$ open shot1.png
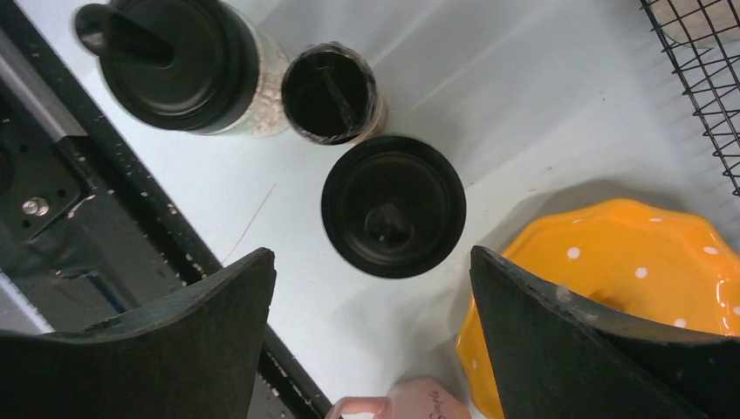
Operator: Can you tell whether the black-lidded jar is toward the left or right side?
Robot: left
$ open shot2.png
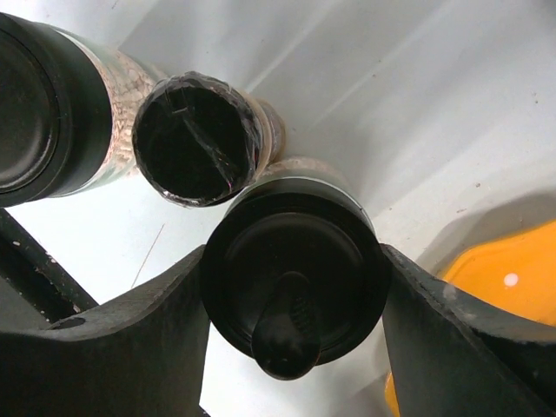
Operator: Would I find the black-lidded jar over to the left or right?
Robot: left
